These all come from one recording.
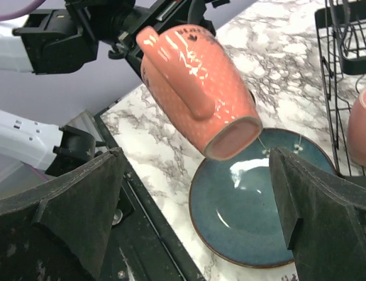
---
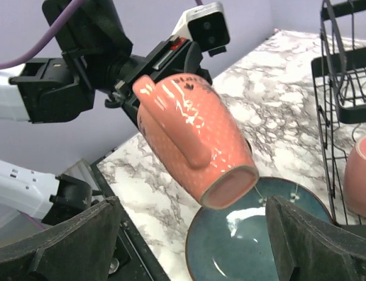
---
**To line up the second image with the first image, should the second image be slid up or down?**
up

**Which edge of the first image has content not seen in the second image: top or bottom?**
bottom

